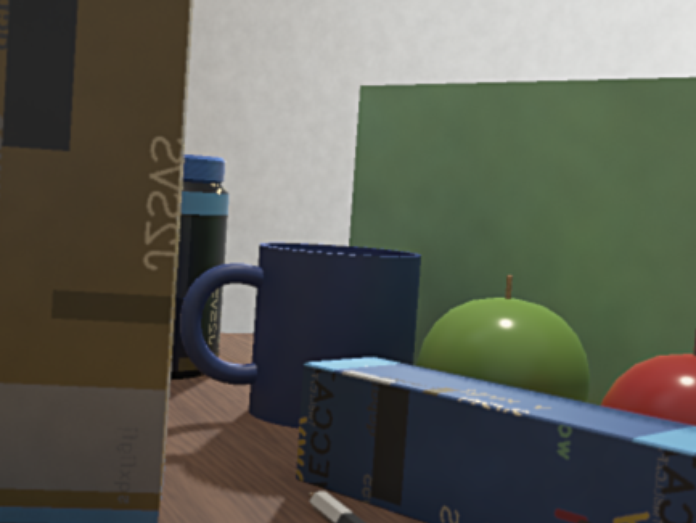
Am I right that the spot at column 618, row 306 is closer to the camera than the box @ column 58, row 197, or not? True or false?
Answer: false
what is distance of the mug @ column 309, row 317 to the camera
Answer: 52.4 cm
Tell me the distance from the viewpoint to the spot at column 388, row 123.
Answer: 64.3 cm
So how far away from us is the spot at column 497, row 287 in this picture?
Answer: 58.1 cm
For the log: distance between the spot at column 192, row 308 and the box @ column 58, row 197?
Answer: 18.5 cm
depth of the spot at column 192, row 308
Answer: 53.3 cm
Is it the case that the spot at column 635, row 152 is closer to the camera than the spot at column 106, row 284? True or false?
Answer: false
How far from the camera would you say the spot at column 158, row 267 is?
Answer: 35.9 cm
